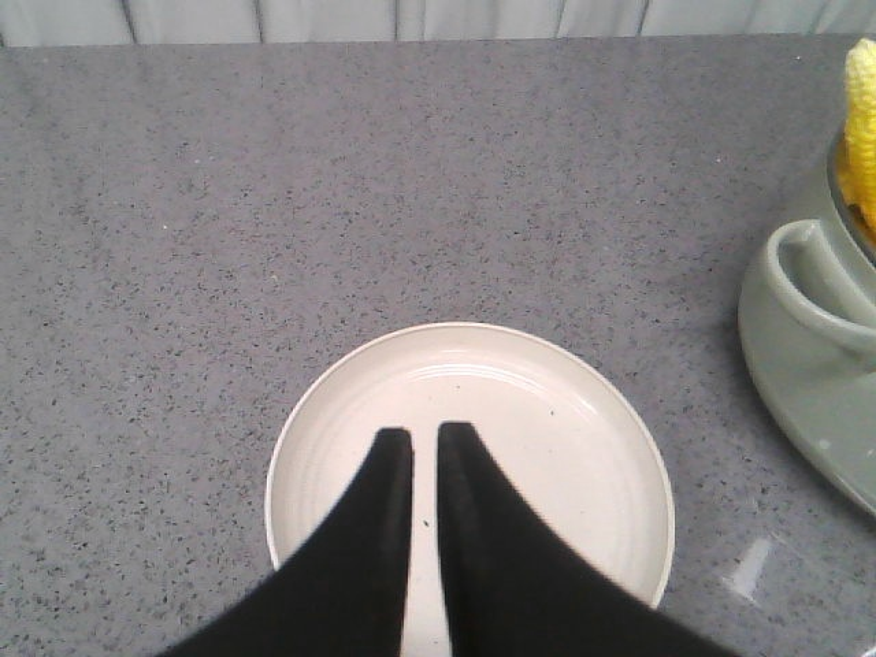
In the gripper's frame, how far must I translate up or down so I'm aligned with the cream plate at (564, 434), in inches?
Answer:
5.2 down
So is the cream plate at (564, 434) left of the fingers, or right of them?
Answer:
right
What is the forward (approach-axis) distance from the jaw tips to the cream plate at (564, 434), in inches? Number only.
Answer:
8.5
